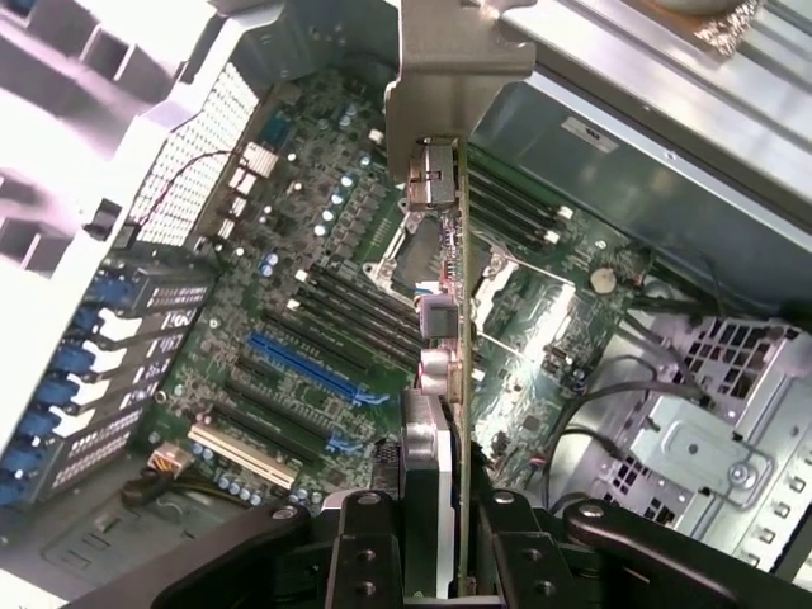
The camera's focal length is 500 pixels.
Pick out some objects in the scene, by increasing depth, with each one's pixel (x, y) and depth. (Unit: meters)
- black cable: [688, 392]; 0.317 m
- black cable: [151, 484]; 0.334 m
- green motherboard: [298, 358]; 0.375 m
- black cable: [206, 490]; 0.378 m
- black cable: [190, 475]; 0.380 m
- green motherboard: [567, 278]; 0.382 m
- black cable: [572, 496]; 0.389 m
- black cable: [650, 305]; 0.394 m
- black cable: [654, 338]; 0.399 m
- black cable: [608, 444]; 0.402 m

